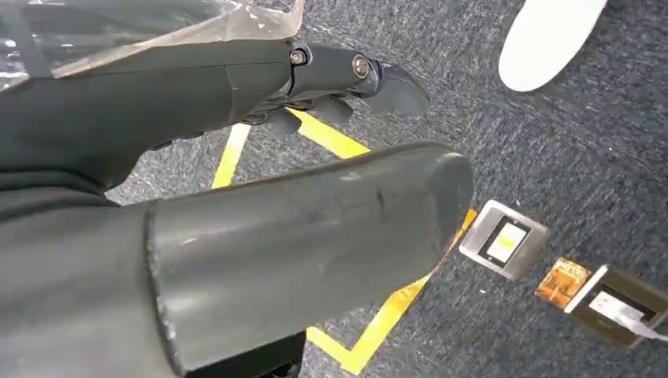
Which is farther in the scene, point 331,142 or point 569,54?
point 331,142

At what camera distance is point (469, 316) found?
0.630 m

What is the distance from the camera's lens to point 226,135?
76.1cm

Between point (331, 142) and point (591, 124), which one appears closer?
point (591, 124)

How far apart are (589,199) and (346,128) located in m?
0.417

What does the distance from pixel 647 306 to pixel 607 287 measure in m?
0.059

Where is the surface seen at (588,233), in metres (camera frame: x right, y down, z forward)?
(0.394, 0.068, 0.531)

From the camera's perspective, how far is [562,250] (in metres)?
0.549

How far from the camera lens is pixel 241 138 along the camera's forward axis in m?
0.746

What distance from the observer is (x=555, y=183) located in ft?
1.746

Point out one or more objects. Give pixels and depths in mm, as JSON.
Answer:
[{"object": "carpet", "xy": [551, 142], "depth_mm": 523}]

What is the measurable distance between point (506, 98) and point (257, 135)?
0.484 meters

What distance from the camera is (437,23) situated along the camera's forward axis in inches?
21.45

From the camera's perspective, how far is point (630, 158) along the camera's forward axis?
49.1 centimetres

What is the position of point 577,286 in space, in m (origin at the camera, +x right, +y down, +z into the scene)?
(0.393, 0.158, 0.551)

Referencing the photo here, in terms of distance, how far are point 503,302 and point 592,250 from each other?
0.167 metres

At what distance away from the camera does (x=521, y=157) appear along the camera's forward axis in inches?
21.32
